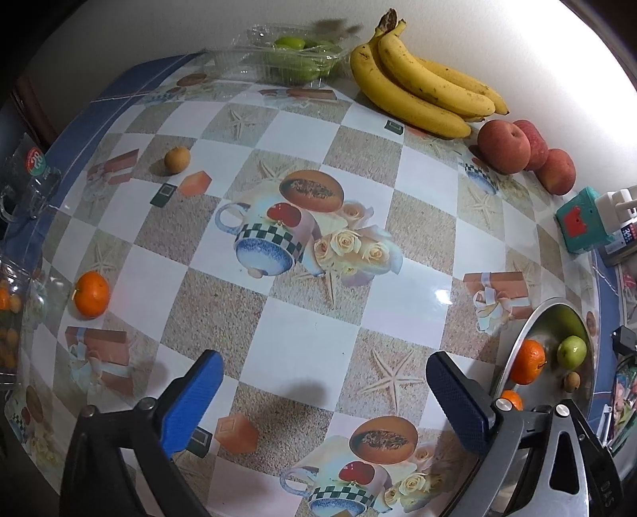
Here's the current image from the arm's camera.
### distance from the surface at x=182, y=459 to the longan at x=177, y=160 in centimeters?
24.6 cm

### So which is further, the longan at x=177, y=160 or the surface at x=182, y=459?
The longan at x=177, y=160

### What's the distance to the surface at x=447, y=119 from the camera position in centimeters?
20.7 cm

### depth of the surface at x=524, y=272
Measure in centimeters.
19.6 cm

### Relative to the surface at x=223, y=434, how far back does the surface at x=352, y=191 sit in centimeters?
6.0 cm

